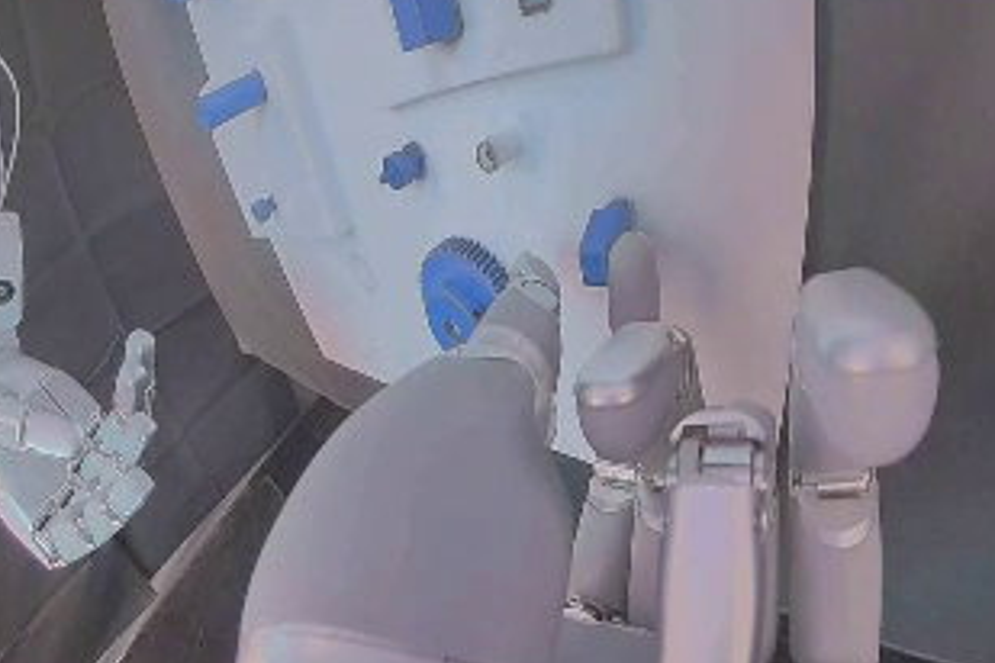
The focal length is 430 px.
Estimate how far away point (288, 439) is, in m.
1.092
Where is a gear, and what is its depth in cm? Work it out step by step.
Pixel: (455, 284)
Opposite edges: (429, 324), (482, 247)
Size in the image = √((482 - 429)² + (324 - 247)²) = 93 px
True size ≈ 4.7 cm
Distance = focal length · true size / size in the image = 430 · 4.7 / 93 = 21.7 cm
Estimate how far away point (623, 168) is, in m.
0.140
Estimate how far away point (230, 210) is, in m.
0.361
